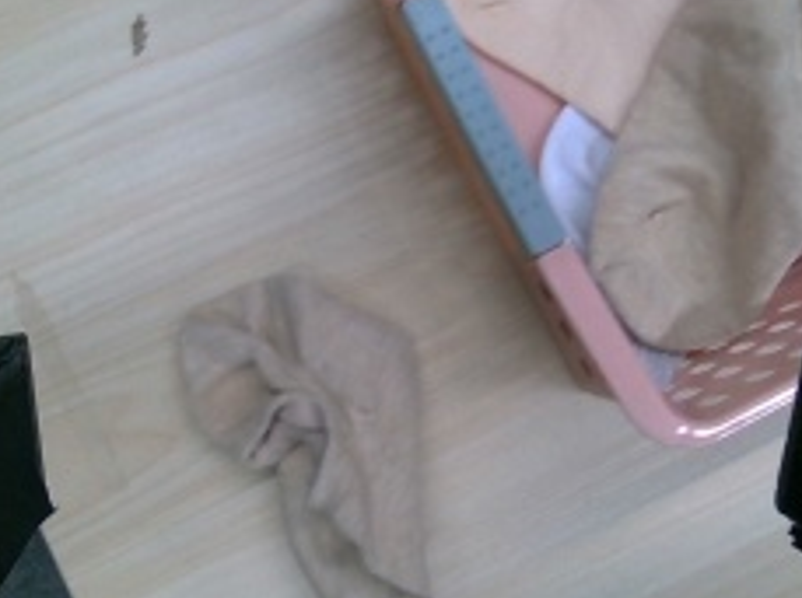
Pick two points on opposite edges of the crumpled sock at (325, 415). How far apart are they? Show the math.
Physical span ~ 12.3 cm
Edge pixels: (237, 289), (426, 558)
Apparent span = sqrt((426 - 237)**2 + (558 - 289)**2) = 329 px
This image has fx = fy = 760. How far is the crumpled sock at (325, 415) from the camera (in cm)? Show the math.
Distance = focal length * physical span / apparent span = 760 * 12.3 / 329 = 28.4 cm
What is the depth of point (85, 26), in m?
0.29
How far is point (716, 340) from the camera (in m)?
0.25
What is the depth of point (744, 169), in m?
0.26
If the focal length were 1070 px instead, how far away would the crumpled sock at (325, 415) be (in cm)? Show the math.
Distance = focal length * physical span / apparent span = 1070 * 12.3 / 329 = 40.0 cm
